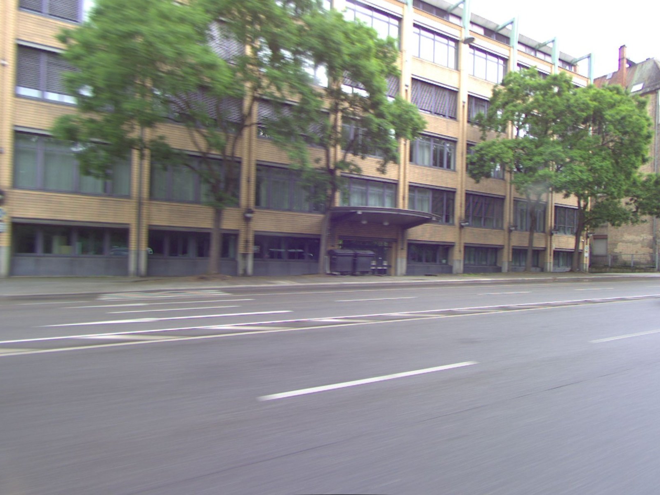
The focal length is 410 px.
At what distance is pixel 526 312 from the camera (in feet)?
31.1

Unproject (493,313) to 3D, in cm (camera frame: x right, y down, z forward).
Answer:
(384, 150, 939)

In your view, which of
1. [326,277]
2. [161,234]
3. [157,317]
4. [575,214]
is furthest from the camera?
[575,214]

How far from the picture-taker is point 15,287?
15.3 meters

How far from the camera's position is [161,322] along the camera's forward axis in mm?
7883

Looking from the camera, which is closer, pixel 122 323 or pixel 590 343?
pixel 590 343

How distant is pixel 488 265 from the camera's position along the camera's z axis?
35.4 meters

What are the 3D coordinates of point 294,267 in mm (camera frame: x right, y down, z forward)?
(-2326, 1273, 27018)

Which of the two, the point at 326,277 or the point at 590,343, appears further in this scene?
the point at 326,277

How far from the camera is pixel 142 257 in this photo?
22.6 m

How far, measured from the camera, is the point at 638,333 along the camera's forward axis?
290 inches

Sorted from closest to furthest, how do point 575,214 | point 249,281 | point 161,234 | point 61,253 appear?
point 249,281, point 61,253, point 161,234, point 575,214

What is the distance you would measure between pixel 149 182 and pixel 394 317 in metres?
23.3

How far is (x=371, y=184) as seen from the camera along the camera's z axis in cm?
3031

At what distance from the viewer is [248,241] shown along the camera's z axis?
25192mm

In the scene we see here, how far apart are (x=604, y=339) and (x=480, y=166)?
22028mm

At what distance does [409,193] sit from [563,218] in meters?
19.3

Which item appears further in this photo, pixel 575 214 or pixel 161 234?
pixel 575 214

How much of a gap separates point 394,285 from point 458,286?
8.75 ft

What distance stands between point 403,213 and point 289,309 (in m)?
18.9

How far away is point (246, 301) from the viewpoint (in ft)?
36.2

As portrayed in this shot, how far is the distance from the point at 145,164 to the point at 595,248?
47.1 meters

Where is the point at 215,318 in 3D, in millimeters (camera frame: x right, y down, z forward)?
(-2281, 1369, 8223)
